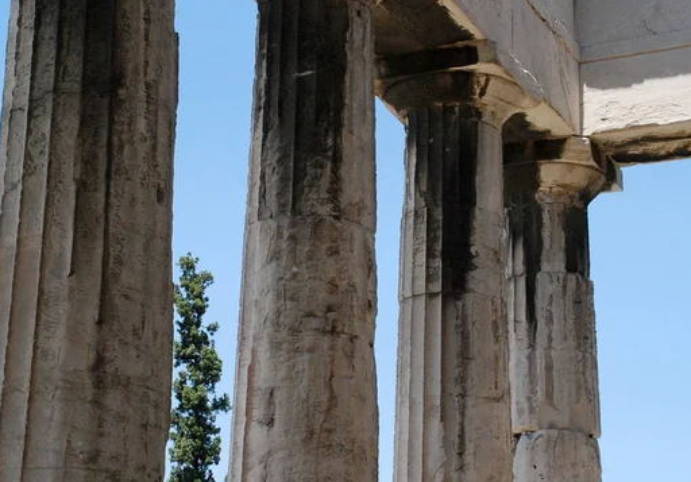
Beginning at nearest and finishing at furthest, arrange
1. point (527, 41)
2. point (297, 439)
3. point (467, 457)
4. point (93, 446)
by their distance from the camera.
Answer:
1. point (93, 446)
2. point (297, 439)
3. point (467, 457)
4. point (527, 41)

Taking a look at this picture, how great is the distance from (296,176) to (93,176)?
462cm

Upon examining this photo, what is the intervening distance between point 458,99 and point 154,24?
8.79 meters

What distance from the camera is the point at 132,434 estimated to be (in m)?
11.2

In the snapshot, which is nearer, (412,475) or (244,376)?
(244,376)

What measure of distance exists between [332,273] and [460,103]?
5.75 metres

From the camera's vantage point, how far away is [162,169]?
12.1 metres

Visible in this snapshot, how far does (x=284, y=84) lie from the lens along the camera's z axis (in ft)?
54.3

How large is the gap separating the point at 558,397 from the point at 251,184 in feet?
29.4

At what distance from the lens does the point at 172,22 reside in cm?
1263

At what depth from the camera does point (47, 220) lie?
453 inches

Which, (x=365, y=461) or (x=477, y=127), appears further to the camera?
(x=477, y=127)

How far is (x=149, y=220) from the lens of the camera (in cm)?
1185

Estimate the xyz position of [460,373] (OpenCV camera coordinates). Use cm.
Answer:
(156, 178, 1923)

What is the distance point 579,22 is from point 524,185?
3066 mm

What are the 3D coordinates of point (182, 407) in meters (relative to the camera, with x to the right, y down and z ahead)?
(-3.97, 4.05, 34.85)

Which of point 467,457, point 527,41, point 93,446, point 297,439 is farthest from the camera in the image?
point 527,41

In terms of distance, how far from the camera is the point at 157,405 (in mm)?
11480

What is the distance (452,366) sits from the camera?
1928 centimetres

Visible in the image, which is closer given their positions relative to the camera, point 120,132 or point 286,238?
point 120,132

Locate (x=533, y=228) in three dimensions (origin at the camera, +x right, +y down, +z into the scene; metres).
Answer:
(3.24, -0.21, 24.53)

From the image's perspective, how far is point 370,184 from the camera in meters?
16.4

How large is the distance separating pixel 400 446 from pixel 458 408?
93 cm
